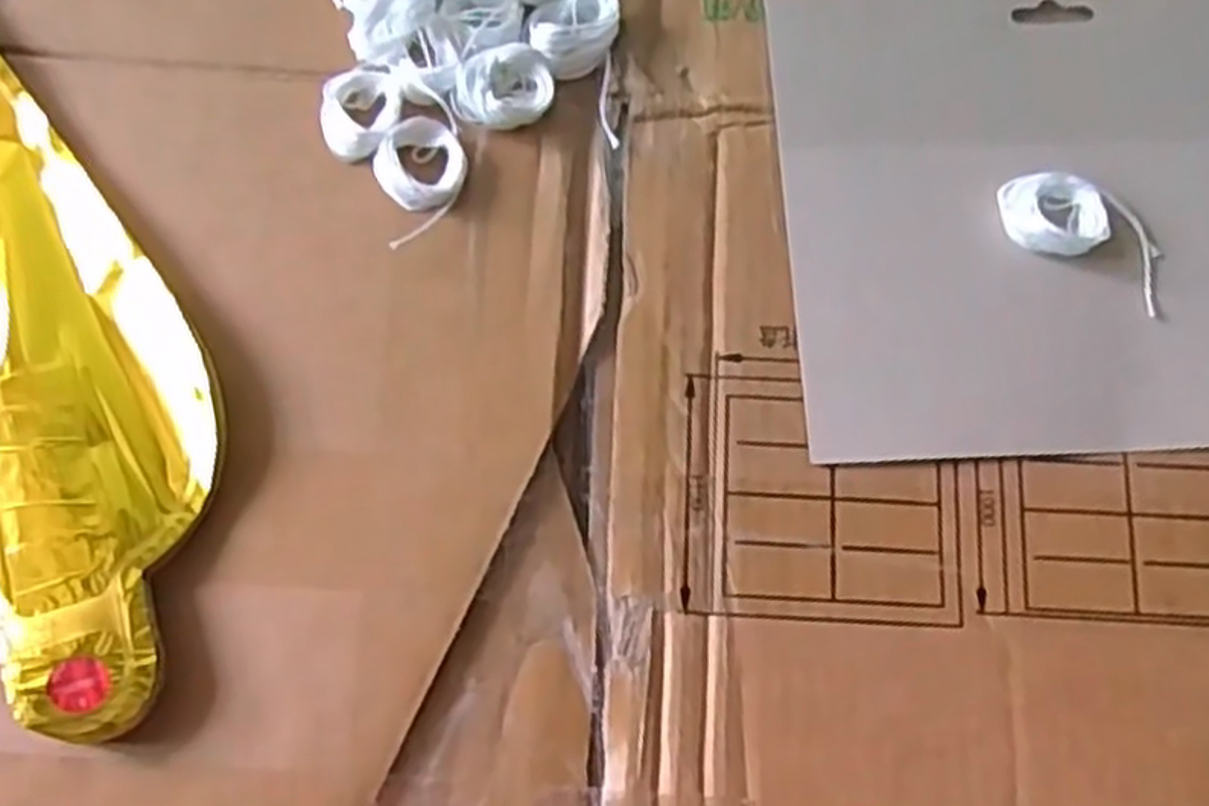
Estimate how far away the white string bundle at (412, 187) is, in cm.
33.3
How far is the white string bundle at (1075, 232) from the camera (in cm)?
32.6
